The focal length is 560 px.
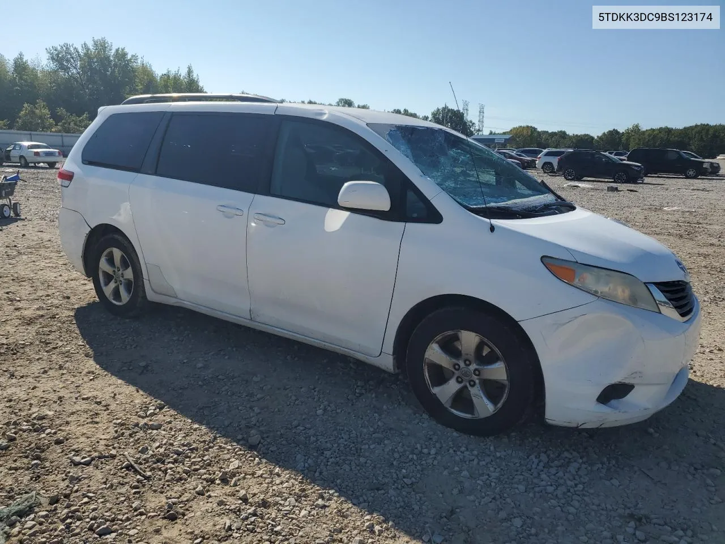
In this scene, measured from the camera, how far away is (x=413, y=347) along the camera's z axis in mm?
3377

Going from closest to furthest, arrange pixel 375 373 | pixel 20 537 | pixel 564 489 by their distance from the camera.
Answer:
pixel 20 537
pixel 564 489
pixel 375 373

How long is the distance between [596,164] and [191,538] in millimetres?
29198

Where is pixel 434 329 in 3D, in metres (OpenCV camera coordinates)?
(0.42, 0.34, 3.27)

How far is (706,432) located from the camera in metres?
3.45

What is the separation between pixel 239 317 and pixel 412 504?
6.58ft

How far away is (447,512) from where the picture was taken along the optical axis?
2699mm

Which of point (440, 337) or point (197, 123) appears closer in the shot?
point (440, 337)

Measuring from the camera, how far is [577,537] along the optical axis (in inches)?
100

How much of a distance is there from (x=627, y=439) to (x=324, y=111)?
9.43 feet

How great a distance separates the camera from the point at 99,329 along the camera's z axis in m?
4.80

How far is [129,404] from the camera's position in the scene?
3.58 m

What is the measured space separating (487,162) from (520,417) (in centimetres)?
191

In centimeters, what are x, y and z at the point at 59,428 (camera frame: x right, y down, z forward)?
(-177, 92, 327)

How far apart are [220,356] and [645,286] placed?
9.86 ft

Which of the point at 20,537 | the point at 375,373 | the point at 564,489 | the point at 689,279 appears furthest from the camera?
the point at 375,373

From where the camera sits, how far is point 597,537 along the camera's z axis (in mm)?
2551

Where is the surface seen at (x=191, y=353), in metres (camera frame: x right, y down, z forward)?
(-1.34, 0.64, 4.38)

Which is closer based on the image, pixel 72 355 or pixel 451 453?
pixel 451 453

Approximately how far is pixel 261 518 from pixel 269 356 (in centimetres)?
182

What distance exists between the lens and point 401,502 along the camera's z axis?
2.76 metres

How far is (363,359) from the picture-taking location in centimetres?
366

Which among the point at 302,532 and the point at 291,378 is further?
the point at 291,378
